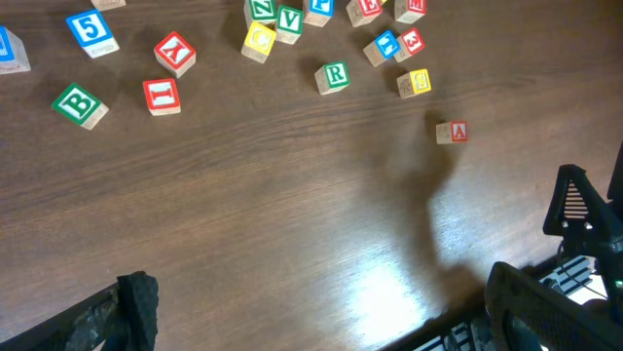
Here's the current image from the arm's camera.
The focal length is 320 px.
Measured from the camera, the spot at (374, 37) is 44.6 cm away.
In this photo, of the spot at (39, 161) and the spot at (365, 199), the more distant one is the spot at (365, 199).
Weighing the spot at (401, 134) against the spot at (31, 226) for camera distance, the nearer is the spot at (31, 226).
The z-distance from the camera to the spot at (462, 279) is 49.8 cm.
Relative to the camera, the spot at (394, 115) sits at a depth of 45.7 cm.
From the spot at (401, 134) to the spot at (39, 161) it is 43.1 cm.
